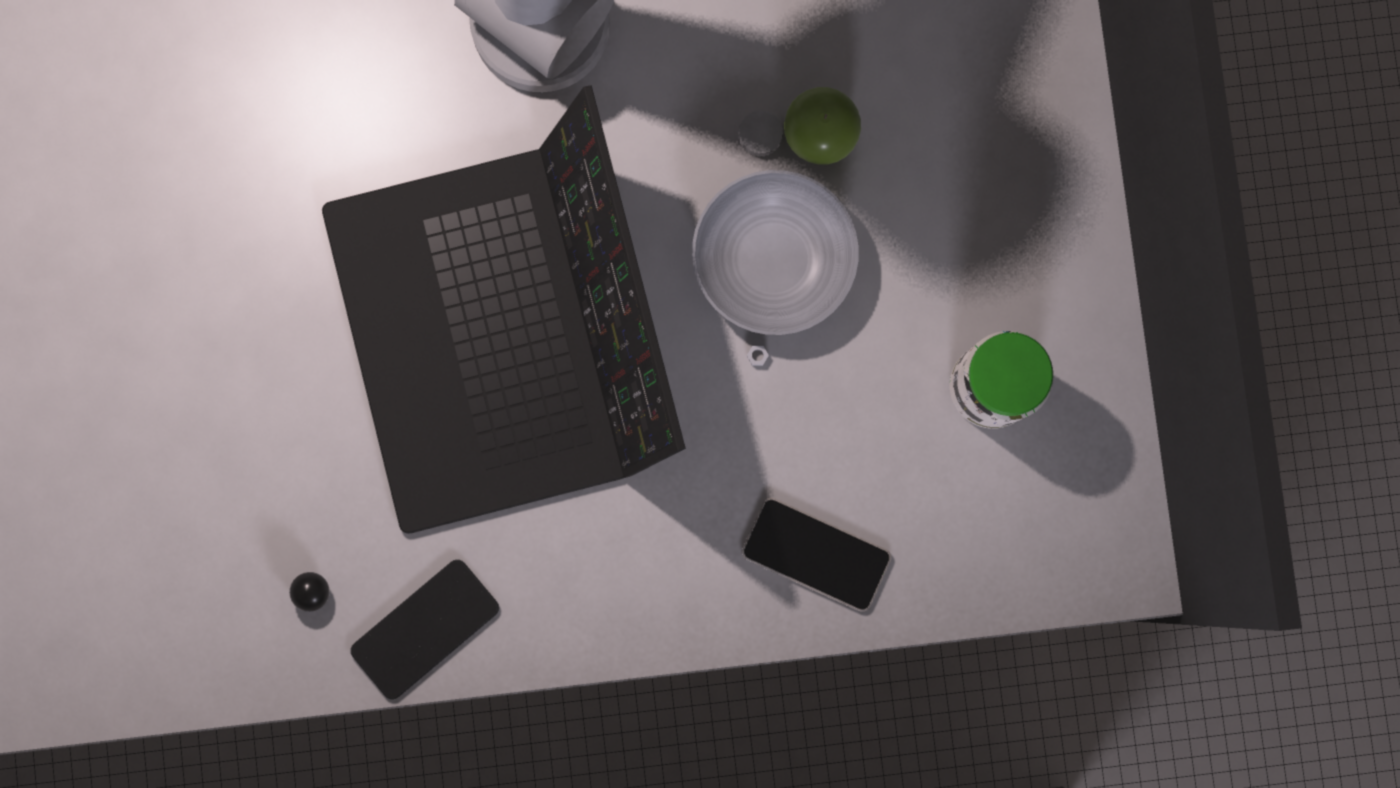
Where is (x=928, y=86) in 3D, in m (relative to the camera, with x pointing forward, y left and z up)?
(2.153, -0.237, 0.319)

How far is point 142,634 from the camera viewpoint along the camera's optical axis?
2.087 meters

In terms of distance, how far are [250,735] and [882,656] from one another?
3.029ft

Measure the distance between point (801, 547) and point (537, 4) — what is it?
599 mm

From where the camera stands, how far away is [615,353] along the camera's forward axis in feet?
6.634

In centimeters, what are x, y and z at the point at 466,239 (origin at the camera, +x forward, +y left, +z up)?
(211.8, 23.8, 15.8)

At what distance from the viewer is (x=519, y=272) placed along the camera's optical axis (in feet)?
6.938

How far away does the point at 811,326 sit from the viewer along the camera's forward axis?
6.830ft

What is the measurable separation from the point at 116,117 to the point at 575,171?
1.641 feet

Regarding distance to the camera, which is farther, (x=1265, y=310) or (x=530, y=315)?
(x=1265, y=310)

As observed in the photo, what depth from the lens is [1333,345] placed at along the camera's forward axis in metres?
3.079

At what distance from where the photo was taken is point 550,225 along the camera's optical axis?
2121 millimetres

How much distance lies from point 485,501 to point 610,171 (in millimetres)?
383

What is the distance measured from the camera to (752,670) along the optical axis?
3020 mm

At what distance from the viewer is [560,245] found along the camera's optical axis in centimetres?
211.9

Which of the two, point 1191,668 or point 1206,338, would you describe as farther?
point 1191,668

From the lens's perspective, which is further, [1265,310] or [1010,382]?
[1265,310]
